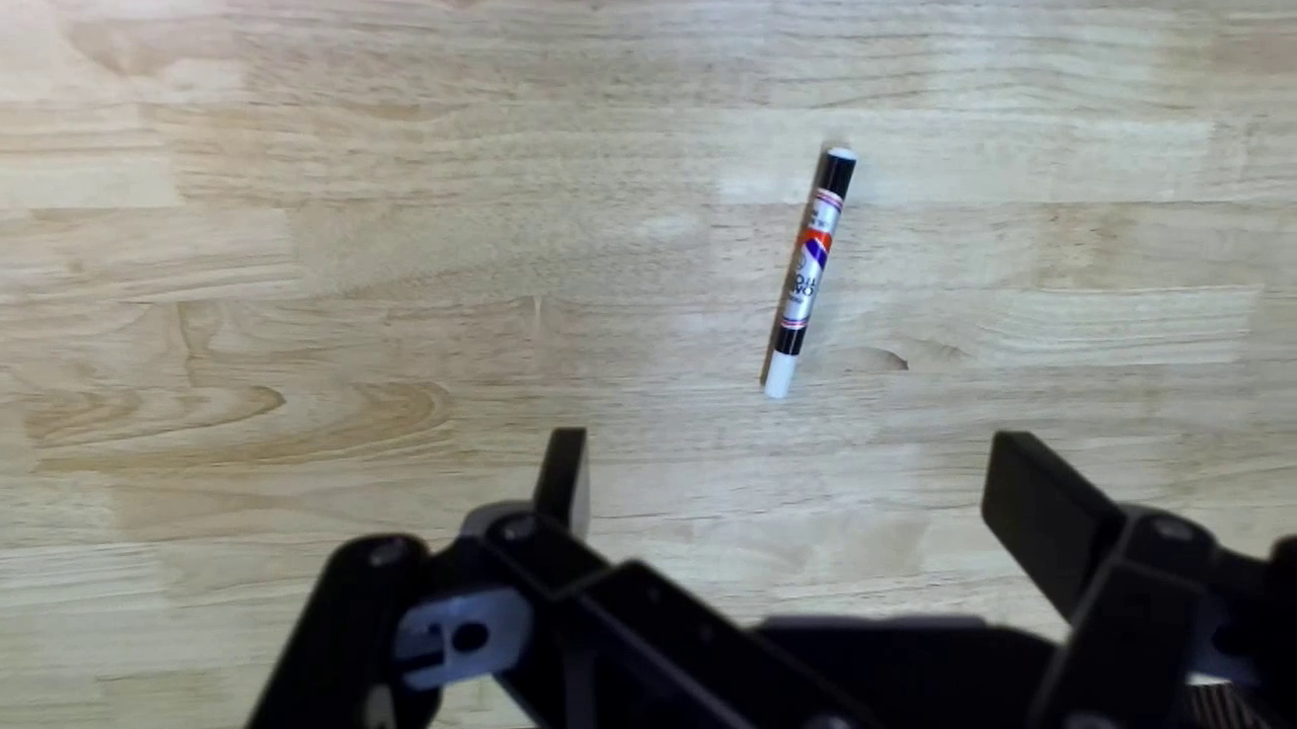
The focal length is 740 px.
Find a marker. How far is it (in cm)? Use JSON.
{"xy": [810, 267], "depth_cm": 41.5}
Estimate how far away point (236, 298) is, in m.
0.41
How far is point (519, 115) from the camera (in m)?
0.39
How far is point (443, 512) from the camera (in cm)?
47.0
